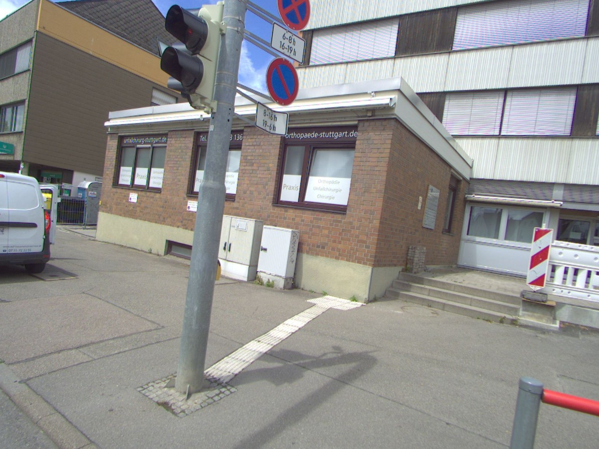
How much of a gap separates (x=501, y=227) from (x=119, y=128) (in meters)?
13.6

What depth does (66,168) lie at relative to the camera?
19.9 m

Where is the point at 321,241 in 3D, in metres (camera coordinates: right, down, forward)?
(0.47, 0.35, 7.96)

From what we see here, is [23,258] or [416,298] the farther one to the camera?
[416,298]

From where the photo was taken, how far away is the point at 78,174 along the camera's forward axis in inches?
810

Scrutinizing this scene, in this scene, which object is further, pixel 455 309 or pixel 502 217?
pixel 502 217

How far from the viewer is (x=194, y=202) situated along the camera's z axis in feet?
34.2

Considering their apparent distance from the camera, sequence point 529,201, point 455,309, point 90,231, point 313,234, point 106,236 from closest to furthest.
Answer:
1. point 455,309
2. point 313,234
3. point 529,201
4. point 106,236
5. point 90,231

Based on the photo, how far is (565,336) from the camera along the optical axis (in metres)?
6.11

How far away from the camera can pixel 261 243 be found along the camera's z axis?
8371 mm

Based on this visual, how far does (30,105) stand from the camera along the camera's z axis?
60.2ft

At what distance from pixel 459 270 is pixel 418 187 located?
4.60 m

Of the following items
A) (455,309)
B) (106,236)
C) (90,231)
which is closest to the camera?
(455,309)

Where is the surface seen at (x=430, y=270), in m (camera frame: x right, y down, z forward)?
(3.38, 1.14, 9.61)

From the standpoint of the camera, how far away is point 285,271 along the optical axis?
7936 millimetres

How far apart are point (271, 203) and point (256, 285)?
192 centimetres

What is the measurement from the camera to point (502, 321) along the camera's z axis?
262 inches

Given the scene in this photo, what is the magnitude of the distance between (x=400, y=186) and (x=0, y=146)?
20.5 metres

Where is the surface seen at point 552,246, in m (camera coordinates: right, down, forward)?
(4.64, 0.40, 6.94)

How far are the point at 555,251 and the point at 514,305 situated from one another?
1.19 m

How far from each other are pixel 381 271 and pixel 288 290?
6.61 feet

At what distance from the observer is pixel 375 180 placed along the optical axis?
289 inches

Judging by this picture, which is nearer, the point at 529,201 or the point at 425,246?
the point at 425,246
